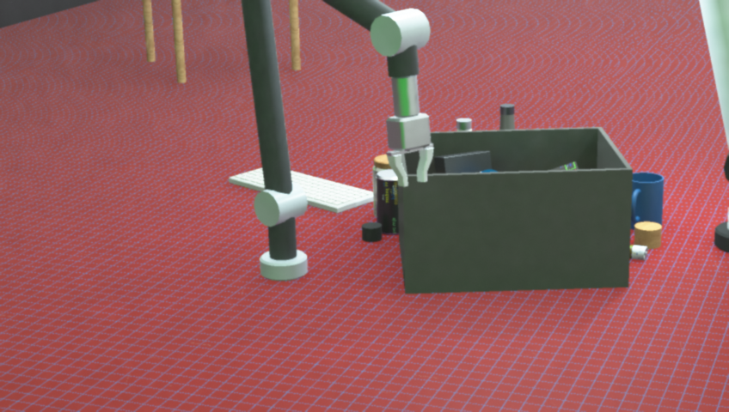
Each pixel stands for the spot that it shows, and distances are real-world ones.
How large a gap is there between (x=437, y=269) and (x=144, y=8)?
2352 millimetres

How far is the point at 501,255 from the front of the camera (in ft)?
7.76

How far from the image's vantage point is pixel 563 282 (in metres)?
2.38

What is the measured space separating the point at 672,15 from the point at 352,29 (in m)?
1.22

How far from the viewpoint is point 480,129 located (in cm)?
349.3

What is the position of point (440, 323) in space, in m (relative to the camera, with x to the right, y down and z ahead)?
(0.128, 0.198, 2.253)

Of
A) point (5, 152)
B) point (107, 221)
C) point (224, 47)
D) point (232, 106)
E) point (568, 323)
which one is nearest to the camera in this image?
point (568, 323)

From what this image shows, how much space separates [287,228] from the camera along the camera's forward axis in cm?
245.2

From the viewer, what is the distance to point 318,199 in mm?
2887

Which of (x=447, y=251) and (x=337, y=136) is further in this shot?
(x=337, y=136)

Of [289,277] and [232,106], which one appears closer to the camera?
[289,277]

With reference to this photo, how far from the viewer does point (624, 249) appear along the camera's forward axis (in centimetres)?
236.4

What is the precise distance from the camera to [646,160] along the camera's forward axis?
10.379ft

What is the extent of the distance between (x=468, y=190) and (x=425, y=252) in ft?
0.45

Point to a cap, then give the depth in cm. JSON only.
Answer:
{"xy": [371, 232], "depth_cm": 265.1}

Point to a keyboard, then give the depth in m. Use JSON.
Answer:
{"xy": [315, 190], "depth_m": 2.947}

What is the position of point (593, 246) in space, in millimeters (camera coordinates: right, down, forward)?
(406, 72, 2362)

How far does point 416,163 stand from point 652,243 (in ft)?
1.58

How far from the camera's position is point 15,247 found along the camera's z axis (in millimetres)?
2687
